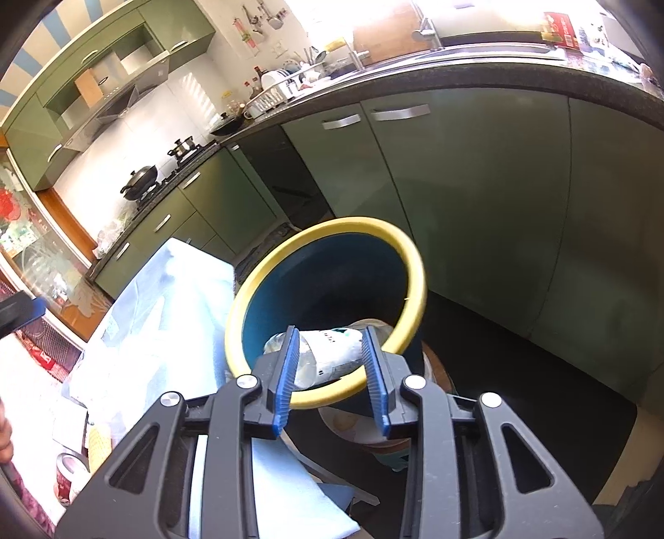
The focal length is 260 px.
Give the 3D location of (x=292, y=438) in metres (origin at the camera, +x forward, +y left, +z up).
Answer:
(0.769, 0.132, -0.604)

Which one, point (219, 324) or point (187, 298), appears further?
point (219, 324)

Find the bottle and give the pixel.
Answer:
(332,348)

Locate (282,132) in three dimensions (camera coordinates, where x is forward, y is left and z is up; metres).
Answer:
(0.762, 0.159, 0.471)

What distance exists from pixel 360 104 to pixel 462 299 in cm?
62.8

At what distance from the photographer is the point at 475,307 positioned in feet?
2.27

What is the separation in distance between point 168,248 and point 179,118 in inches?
71.41

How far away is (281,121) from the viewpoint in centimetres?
70.6

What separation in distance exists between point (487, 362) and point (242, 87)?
2.21m

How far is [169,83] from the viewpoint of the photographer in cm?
130.8

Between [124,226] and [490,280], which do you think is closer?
[490,280]

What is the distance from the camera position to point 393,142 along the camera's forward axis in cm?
46.7

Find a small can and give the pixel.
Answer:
(69, 473)

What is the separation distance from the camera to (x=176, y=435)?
0.05 m

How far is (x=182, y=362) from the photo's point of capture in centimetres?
22.9

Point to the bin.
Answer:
[415, 270]

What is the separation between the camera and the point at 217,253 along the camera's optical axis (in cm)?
161.4

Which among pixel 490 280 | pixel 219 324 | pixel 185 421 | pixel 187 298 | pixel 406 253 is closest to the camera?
pixel 185 421

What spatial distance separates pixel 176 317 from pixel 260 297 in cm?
12.0

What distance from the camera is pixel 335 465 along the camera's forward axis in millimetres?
645
